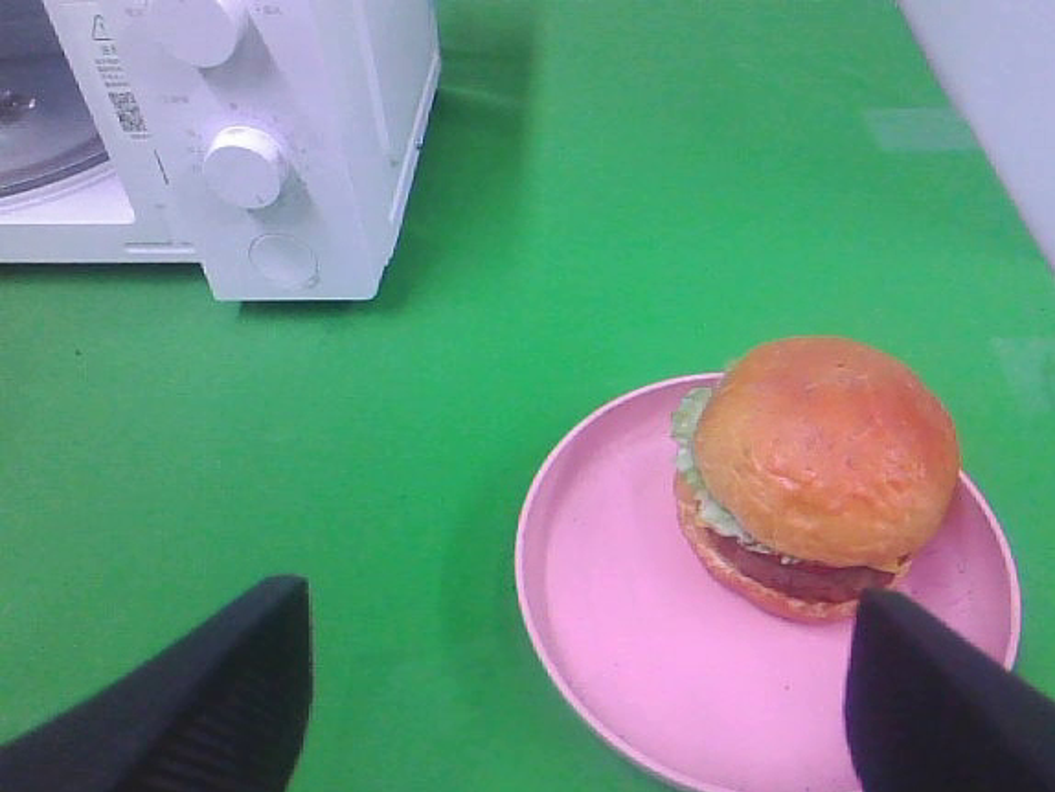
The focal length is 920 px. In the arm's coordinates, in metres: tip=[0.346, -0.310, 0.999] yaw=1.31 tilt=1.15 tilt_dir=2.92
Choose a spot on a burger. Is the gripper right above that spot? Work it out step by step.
Burger: at (818, 469)
Where the gripper would land: below the picture
Error right in the picture ~ 0.076 m
Error up in the picture ~ 0.154 m
Picture right, in the arm's axes = (cos(yaw), sin(yaw)) = (cos(1.31), sin(1.31)) = (0.258, 0.966)
Picture up, in the arm's axes = (-sin(yaw), cos(yaw)) = (-0.966, 0.258)
Move = error right * picture right + error up * picture up = 0.076 * (0.258, 0.966) + 0.154 * (-0.966, 0.258) = (-0.129, 0.113) m
New position = tip + move = (0.346, -0.310) + (-0.129, 0.113) = (0.217, -0.197) m
Length of the move = sqrt((-0.129)**2 + 0.113**2) = 0.171 m
Lined up (within 0.02 m)? 0.171 >= 0.02, so no
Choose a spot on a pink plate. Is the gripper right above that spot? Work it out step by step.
Pink plate: at (607, 609)
Where the gripper would land: below the picture
Error right in the picture ~ -0.004 m
Error up in the picture ~ 0.154 m
Picture right, in the arm's axes = (cos(yaw), sin(yaw)) = (cos(1.31), sin(1.31)) = (0.258, 0.966)
Picture up, in the arm's axes = (-sin(yaw), cos(yaw)) = (-0.966, 0.258)
Move = error right * picture right + error up * picture up = -0.004 * (0.258, 0.966) + 0.154 * (-0.966, 0.258) = (-0.150, 0.036) m
New position = tip + move = (0.346, -0.310) + (-0.150, 0.036) = (0.196, -0.274) m
Length of the move = sqrt((-0.150)**2 + 0.036**2) = 0.154 m
Lined up (within 0.02 m)? 0.154 >= 0.02, so no
